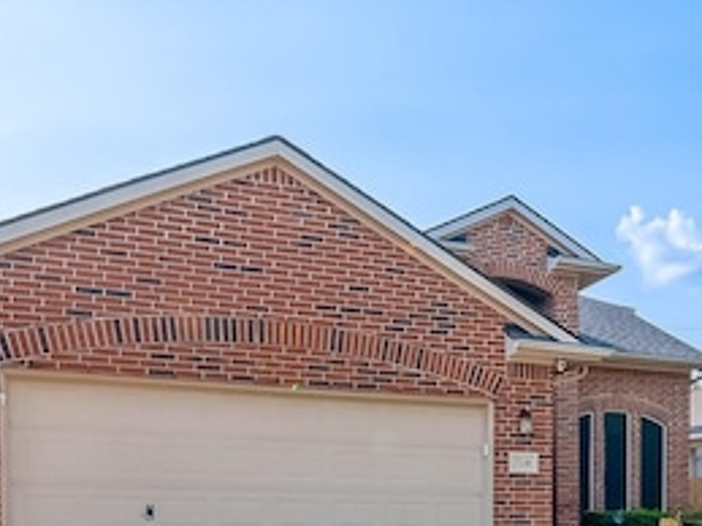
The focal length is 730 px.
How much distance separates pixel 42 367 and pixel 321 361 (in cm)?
298

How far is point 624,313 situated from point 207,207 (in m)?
12.2

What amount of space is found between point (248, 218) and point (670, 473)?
10.6 meters

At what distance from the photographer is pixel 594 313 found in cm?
1693

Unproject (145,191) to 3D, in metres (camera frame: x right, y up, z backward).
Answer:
(-2.18, 0.69, -7.78)

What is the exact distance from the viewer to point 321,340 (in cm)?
822

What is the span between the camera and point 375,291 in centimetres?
865

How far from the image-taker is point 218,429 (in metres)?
7.73

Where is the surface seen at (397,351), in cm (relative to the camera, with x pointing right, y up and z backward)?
(51, -108, -854)

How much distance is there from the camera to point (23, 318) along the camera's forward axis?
716 centimetres

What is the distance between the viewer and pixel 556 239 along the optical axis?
1476 cm

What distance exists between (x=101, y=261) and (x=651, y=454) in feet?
37.7

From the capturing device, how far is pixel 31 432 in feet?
23.1

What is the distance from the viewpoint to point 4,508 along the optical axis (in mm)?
6706

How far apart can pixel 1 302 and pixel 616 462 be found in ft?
37.9

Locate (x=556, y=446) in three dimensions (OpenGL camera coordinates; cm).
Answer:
(370, -341, -1329)

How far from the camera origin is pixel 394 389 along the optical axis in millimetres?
8472
